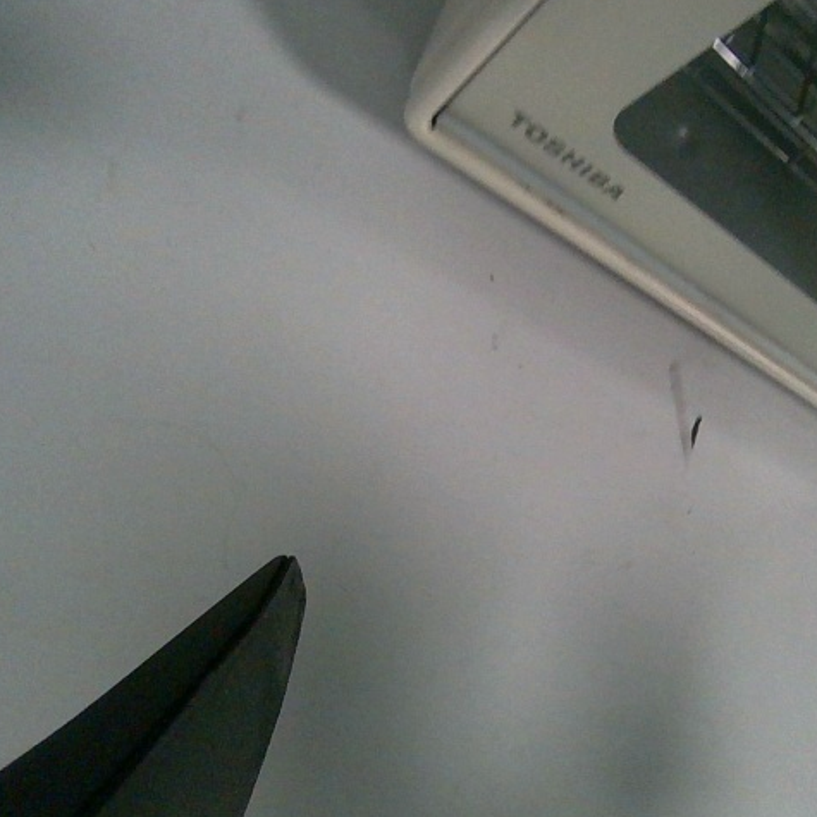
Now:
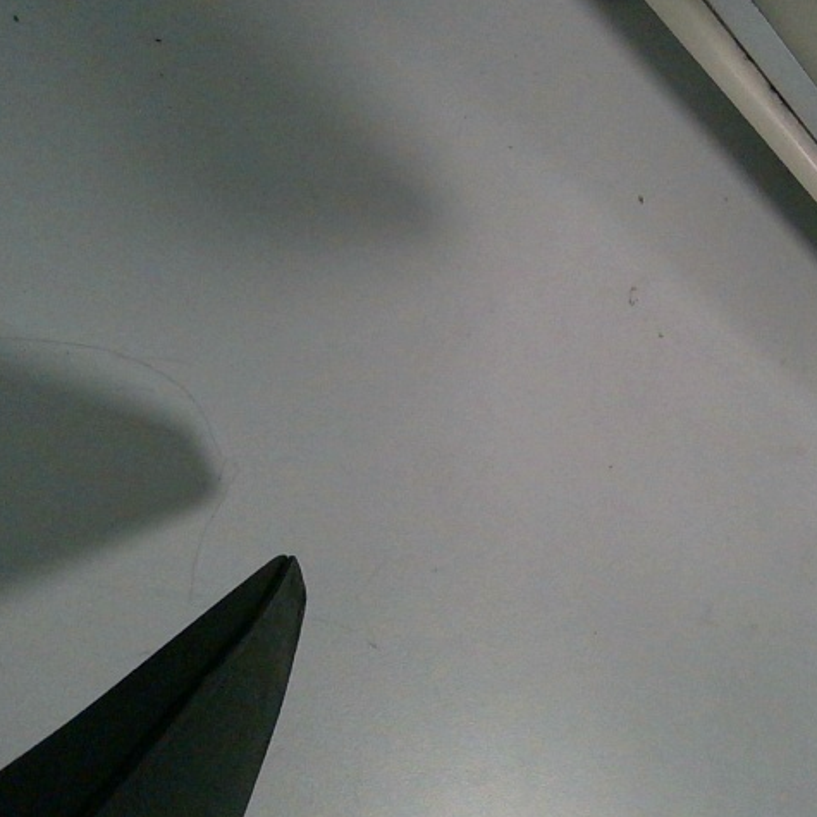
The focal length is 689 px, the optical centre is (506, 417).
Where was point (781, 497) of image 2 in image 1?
[636, 468]
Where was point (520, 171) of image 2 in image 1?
[402, 274]
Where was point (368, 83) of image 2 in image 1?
[295, 239]
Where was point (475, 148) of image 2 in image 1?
[369, 266]
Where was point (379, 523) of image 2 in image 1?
[337, 510]
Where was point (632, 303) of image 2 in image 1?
[495, 347]
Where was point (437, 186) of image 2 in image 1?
[348, 294]
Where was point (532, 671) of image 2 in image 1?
[457, 601]
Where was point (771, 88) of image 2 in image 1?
[549, 203]
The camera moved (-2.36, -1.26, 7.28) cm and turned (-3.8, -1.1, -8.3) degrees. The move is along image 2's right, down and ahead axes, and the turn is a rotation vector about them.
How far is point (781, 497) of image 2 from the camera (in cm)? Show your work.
Match in image 1: (636, 468)
Lens distortion: small
With the camera's turn undone = (636, 468) rotated by (3.8, 1.1, 8.3) degrees = (644, 442)
Parallax in x = 644 - 781 = -137 px
Pixels from centre = 644 - 506 = 138 px
Depth = (focal length * move right - pixels from centre * move ahead) / parallax = (689 * (-2.36) - 138 * 7.28) / (-137) = (-1626.04 - 1004.64) / (-137) = -2630.68 / (-137) = 19.2 cm
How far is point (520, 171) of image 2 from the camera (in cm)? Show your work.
Match in image 1: (402, 274)
Lens distortion: small
With the camera's turn undone = (402, 274) rotated by (3.8, 1.1, 8.3) degrees = (439, 213)
Parallax in x = 439 - 520 = -81 px
Pixels from centre = 439 - 506 = -67 px
Depth = (focal length * move right - pixels from centre * move ahead) / parallax = (689 * (-2.36) - (-67) * 7.28) / (-81) = (-1626.04 - (-487.76)) / (-81) = -1138.28 / (-81) = 14.1 cm
